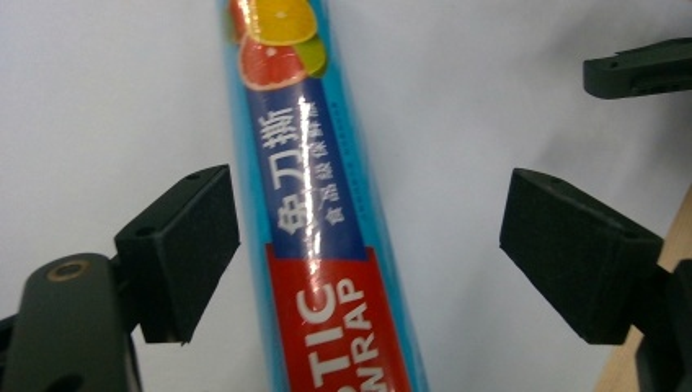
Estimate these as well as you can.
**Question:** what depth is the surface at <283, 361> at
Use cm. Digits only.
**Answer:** 11.7

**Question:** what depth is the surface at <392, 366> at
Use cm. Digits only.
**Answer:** 11.5

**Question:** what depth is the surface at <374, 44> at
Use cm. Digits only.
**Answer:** 22.0

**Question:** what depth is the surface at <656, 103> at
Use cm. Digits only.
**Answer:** 22.2

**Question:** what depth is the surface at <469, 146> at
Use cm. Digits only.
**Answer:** 20.2

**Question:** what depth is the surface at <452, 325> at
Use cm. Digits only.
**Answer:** 17.0

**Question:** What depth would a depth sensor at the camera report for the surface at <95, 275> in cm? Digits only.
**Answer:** 6.5

